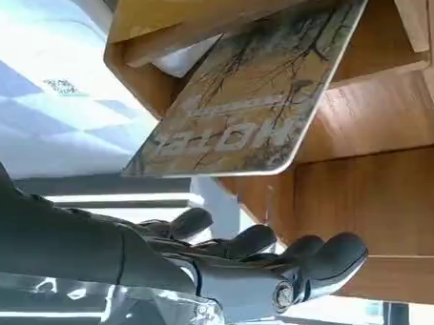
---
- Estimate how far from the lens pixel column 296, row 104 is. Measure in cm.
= 8.8
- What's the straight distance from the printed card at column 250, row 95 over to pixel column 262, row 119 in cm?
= 1.3
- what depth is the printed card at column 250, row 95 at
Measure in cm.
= 10.2
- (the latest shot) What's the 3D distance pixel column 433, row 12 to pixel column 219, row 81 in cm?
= 6.3
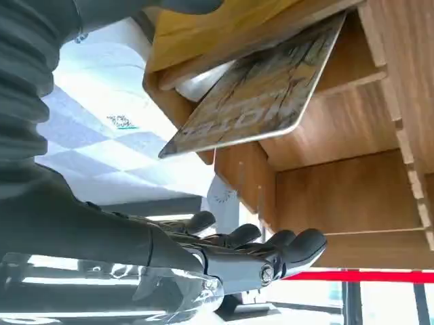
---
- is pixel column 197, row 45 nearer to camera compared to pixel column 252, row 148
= yes
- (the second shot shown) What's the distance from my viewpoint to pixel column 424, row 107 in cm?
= 14.5
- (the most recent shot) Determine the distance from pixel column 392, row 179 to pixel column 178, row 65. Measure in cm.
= 13.9
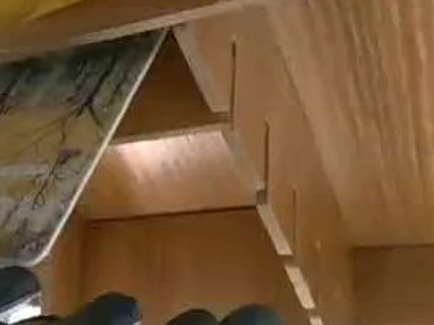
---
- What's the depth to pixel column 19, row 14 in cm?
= 14.4
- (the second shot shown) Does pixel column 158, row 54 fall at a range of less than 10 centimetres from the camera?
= no
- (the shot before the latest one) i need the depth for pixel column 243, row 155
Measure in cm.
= 19.6
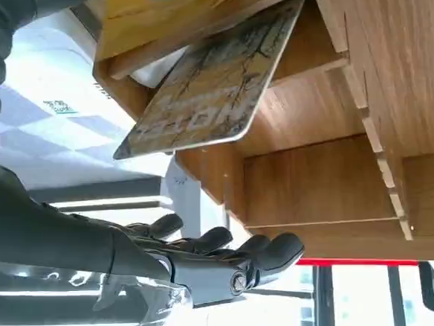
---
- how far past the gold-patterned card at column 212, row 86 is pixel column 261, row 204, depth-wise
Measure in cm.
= 11.5
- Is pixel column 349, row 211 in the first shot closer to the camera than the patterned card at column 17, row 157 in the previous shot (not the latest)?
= no
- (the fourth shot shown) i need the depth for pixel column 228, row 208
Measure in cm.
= 21.1
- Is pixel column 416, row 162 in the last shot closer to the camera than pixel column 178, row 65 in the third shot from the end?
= no
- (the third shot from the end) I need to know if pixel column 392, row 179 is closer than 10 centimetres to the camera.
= no
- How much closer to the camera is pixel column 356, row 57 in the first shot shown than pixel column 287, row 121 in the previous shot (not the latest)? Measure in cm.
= 7.1
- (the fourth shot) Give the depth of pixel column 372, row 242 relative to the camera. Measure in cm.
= 19.4
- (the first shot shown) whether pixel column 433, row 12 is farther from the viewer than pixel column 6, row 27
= no
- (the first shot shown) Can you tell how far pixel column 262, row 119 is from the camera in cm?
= 9.2
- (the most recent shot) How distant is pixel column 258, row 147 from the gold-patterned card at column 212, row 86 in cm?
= 12.6
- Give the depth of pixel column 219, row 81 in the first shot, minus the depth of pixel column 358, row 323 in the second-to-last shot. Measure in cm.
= -11.9
